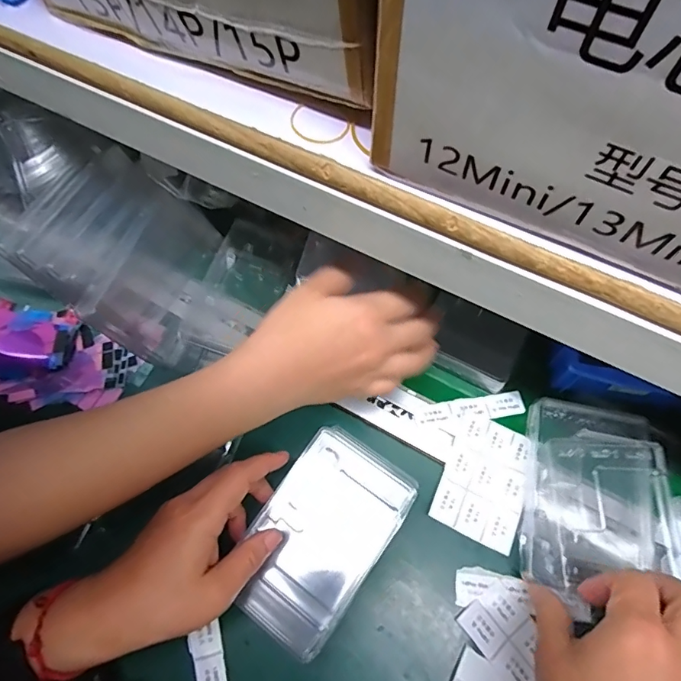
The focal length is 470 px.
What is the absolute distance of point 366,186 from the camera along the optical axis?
224 mm

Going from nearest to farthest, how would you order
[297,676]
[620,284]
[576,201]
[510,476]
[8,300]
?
[576,201]
[620,284]
[297,676]
[510,476]
[8,300]

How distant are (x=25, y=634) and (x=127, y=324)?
0.24 metres

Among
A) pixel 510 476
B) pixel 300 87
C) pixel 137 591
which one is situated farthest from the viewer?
pixel 510 476

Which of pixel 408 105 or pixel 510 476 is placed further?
pixel 510 476

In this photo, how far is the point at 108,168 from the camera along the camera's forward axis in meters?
0.43

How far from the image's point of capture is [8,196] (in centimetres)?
47.4

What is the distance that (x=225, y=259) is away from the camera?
0.43m

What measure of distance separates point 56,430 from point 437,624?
0.29 meters

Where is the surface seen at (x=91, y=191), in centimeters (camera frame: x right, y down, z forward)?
(-22.3, -13.4, 42.1)

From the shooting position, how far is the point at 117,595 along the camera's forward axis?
279 mm

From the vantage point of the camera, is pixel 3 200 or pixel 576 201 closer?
pixel 576 201

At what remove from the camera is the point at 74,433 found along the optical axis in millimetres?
280

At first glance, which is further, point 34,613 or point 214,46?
point 34,613

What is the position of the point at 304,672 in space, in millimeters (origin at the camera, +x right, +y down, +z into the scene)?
(-25, 235, 334)

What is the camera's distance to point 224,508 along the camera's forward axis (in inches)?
11.95

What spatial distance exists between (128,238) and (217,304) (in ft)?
0.30

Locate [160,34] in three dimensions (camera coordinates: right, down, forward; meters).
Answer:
(-0.092, -0.157, 0.241)

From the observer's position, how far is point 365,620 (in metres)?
0.35

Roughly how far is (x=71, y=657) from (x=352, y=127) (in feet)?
1.09

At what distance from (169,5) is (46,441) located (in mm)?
244

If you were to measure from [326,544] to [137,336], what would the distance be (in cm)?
25.0

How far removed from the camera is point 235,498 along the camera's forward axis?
0.31 metres
